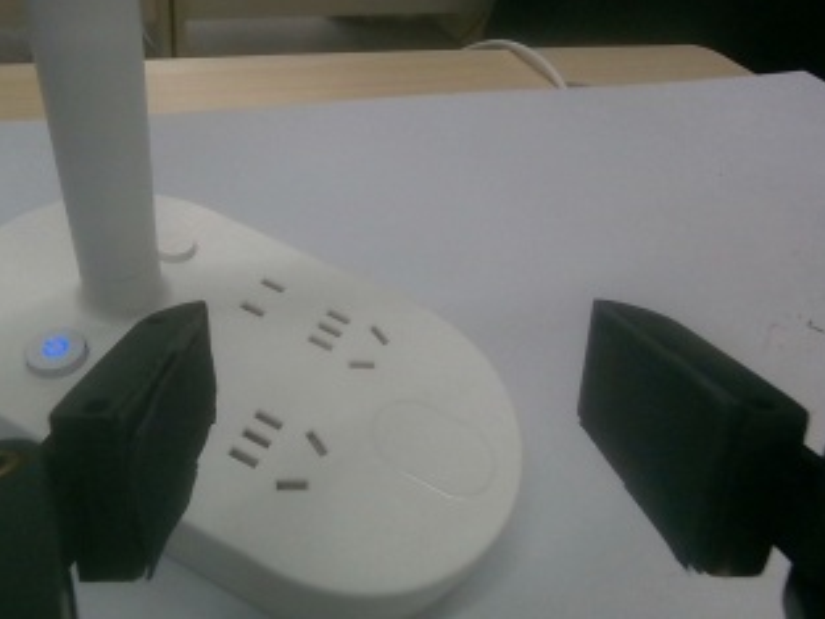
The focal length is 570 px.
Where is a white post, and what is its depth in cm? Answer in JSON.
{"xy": [85, 19], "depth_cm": 10.9}
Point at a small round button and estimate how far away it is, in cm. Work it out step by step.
Location: (56, 349)
Endpoints: (25, 352), (88, 352)
Size in the image = 88 - 25 = 63 px
Actual size ≈ 1.6 cm
Distance from the camera = focal length × actual size / size in the image = 570 × 1.6 / 63 = 14.5 cm
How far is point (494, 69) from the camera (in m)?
0.463
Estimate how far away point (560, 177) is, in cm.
32.2
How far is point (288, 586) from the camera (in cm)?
12.9
